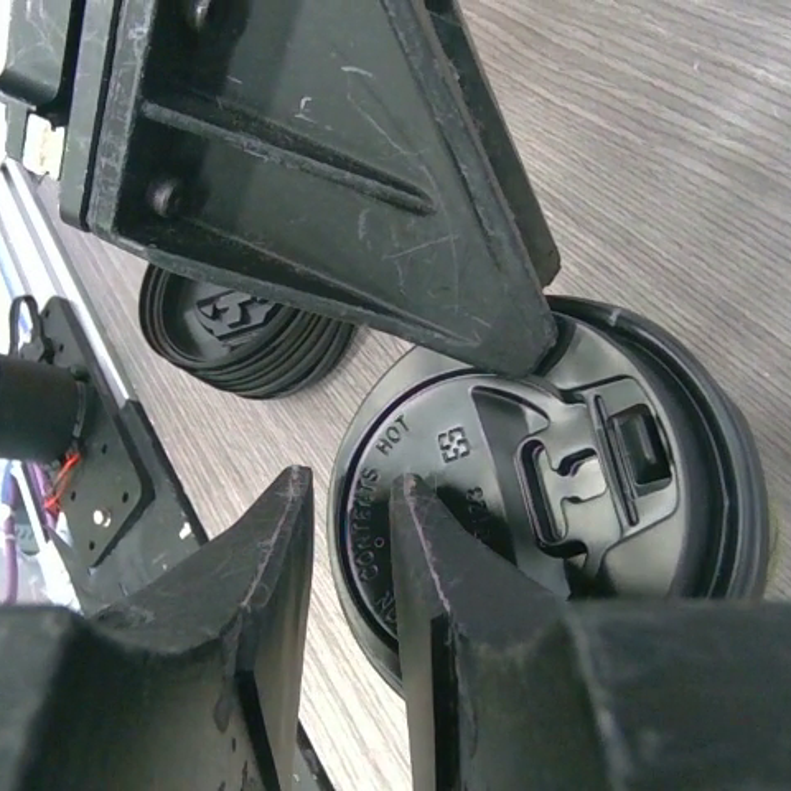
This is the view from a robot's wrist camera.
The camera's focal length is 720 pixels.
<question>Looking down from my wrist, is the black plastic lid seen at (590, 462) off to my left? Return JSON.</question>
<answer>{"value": false}</answer>
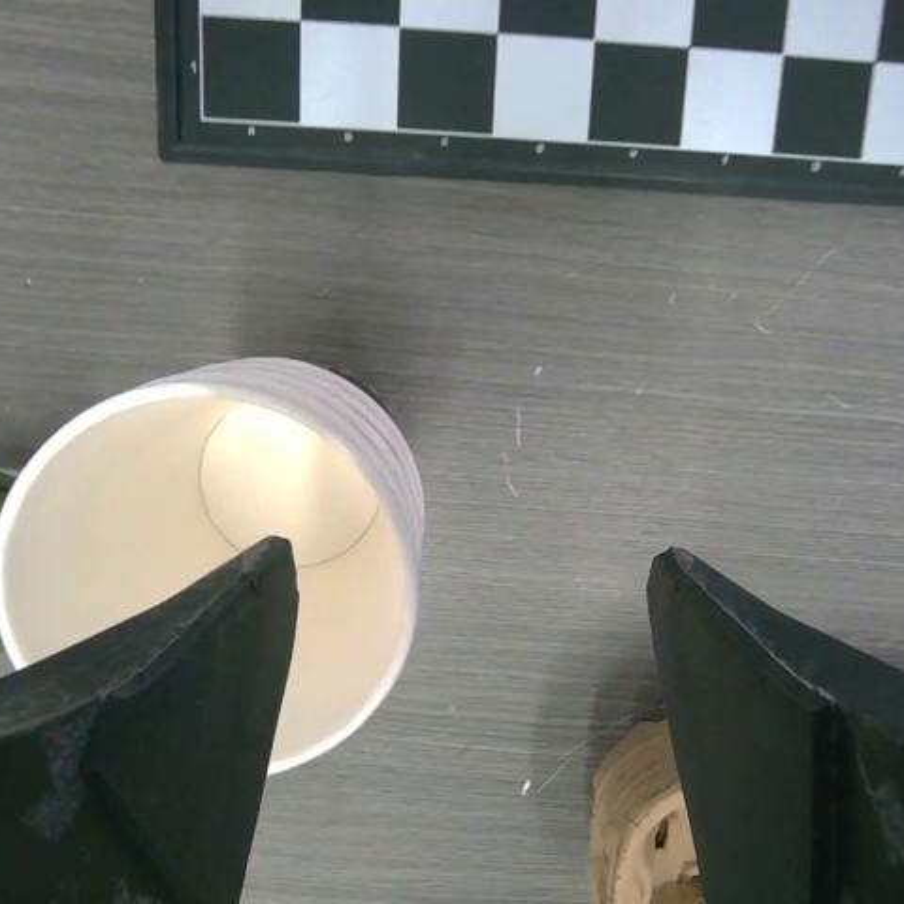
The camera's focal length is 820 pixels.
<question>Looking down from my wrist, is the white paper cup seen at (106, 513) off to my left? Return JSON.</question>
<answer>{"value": true}</answer>
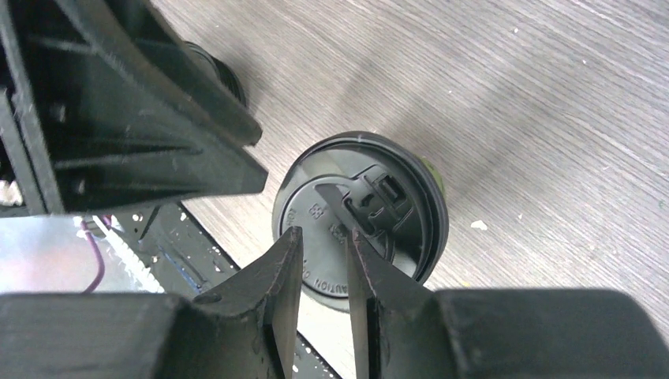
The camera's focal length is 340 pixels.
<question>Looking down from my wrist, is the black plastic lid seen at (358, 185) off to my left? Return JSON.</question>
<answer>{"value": false}</answer>
